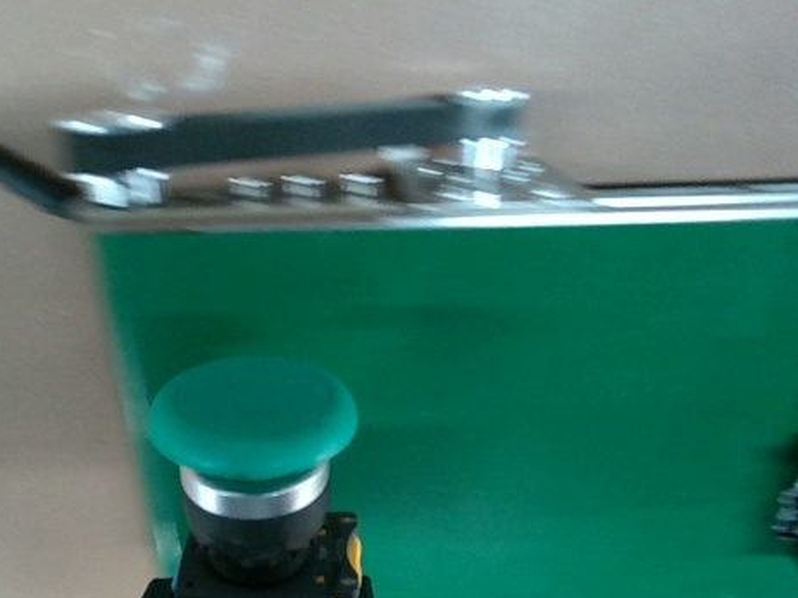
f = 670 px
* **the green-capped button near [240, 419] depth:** 13.0 centimetres.
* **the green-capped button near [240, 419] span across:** 4.1 centimetres.
